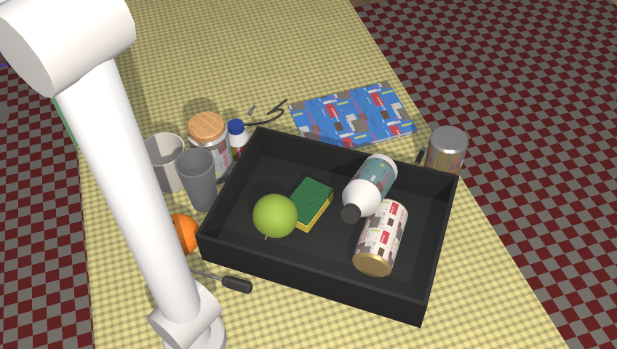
Q1. Depth comparison between the bottle seen at <368, 187> and the spot at pixel <543, 249>: which is farther?
A1. the spot at pixel <543, 249>

Q2. Need depth of the cup seen at <201, 184> from the camera.
A2. 977 mm

Q3. What is the distance between the camera and the can seen at <447, 150>?
A3. 972 mm

Q4. From where this photo was taken, how far away is the spot at pixel <214, 197>?
A4. 1033 mm

Q5. Tell me whether the spot at pixel <33, 161> is closer to the camera than the spot at pixel <334, 171>.
A5. no

